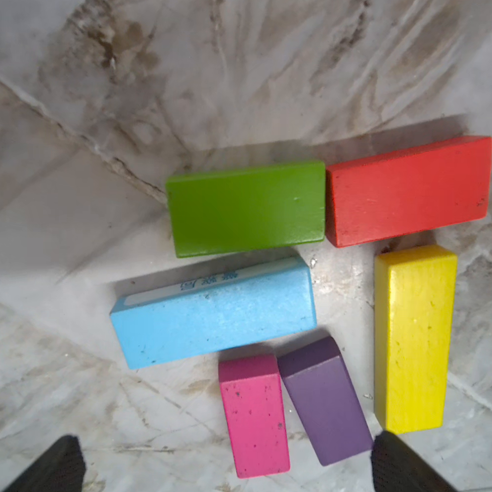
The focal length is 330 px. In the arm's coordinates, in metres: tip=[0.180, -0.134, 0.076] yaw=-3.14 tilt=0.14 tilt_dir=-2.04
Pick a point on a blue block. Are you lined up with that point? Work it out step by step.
Blue block: at (254, 304)
Going straight down, the gripper lands at: (219, 338)
Error right in the image ≈ 0.015 m
Error up in the image ≈ 0.015 m
Image right, in the arm's axes = (cos(yaw), sin(yaw)) = (cos(-3.14), sin(-3.14)) = (-1.000, -0.002)
Image up, in the arm's axes = (-sin(yaw), cos(yaw)) = (0.002, -1.000)
Move = error right × image right + error up × image up = 0.015 × (-1.000, -0.002) + 0.015 × (0.002, -1.000) = (-0.015, -0.015) m
Target = tip + move = (0.180, -0.134) + (-0.015, -0.015) = (0.165, -0.149) m
Distance to move = √((-0.015)² + (-0.015)²) = 0.021 m
Lined up (within 0.02 m)? 0.021 ≥ 0.02, so no
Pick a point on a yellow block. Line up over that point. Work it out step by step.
Yellow block: at (416, 275)
Going straight down, the gripper lands at: (219, 338)
Error right in the image ≈ 0.085 m
Error up in the image ≈ 0.026 m
Image right, in the arm's axes = (cos(yaw), sin(yaw)) = (cos(-3.14), sin(-3.14)) = (-1.000, -0.002)
Image up, in the arm's axes = (-sin(yaw), cos(yaw)) = (0.002, -1.000)
Move = error right × image right + error up × image up = 0.085 × (-1.000, -0.002) + 0.026 × (0.002, -1.000) = (-0.085, -0.026) m
Target = tip + move = (0.180, -0.134) + (-0.085, -0.026) = (0.095, -0.160) m
Distance to move = √((-0.085)² + (-0.026)²) = 0.089 m
Lined up before the move (within 0.02 m)? 0.089 ≥ 0.02, so no
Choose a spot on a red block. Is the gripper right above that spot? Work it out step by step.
Red block: at (419, 189)
Going straight down, the gripper lands at: (219, 338)
Error right in the image ≈ 0.078 m
Error up in the image ≈ 0.060 m
Image right, in the arm's axes = (cos(yaw), sin(yaw)) = (cos(-3.14), sin(-3.14)) = (-1.000, -0.002)
Image up, in the arm's axes = (-sin(yaw), cos(yaw)) = (0.002, -1.000)
Move = error right × image right + error up × image up = 0.078 × (-1.000, -0.002) + 0.060 × (0.002, -1.000) = (-0.078, -0.060) m
Target = tip + move = (0.180, -0.134) + (-0.078, -0.060) = (0.102, -0.194) m
Distance to move = √((-0.078)² + (-0.060)²) = 0.098 m
Lined up (within 0.02 m)? 0.098 ≥ 0.02, so no
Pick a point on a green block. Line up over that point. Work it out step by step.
Green block: at (260, 207)
Going straight down, the gripper lands at: (219, 338)
Error right in the image ≈ 0.017 m
Error up in the image ≈ 0.054 m
Image right, in the arm's axes = (cos(yaw), sin(yaw)) = (cos(-3.14), sin(-3.14)) = (-1.000, -0.002)
Image up, in the arm's axes = (-sin(yaw), cos(yaw)) = (0.002, -1.000)
Move = error right × image right + error up × image up = 0.017 × (-1.000, -0.002) + 0.054 × (0.002, -1.000) = (-0.017, -0.054) m
Target = tip + move = (0.180, -0.134) + (-0.017, -0.054) = (0.163, -0.188) m
Distance to move = √((-0.017)² + (-0.054)²) = 0.057 m
Lined up before the move (within 0.02 m)? 0.057 ≥ 0.02, so no
